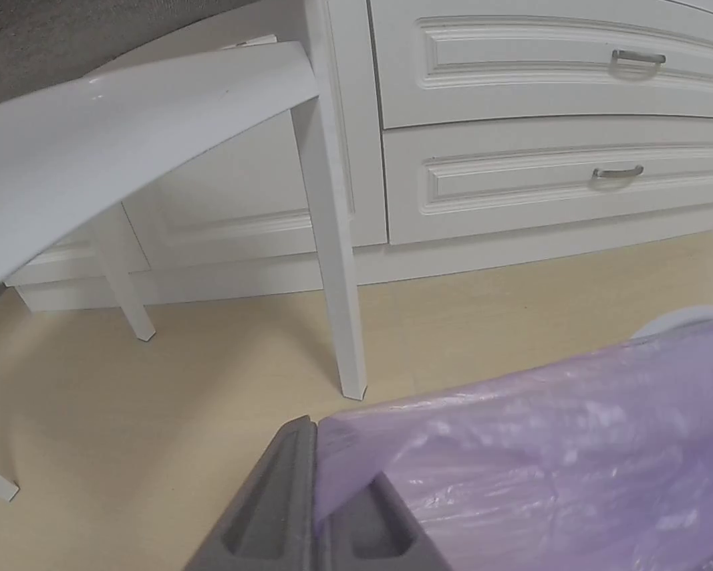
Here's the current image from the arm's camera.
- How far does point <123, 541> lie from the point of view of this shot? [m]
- 0.284 meters
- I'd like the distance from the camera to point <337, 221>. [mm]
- 274 millimeters
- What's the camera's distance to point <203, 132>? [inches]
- 4.6 inches
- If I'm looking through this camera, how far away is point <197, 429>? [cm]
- 40.3 centimeters
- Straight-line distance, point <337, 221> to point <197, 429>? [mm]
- 330 millimeters
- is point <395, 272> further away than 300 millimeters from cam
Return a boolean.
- true
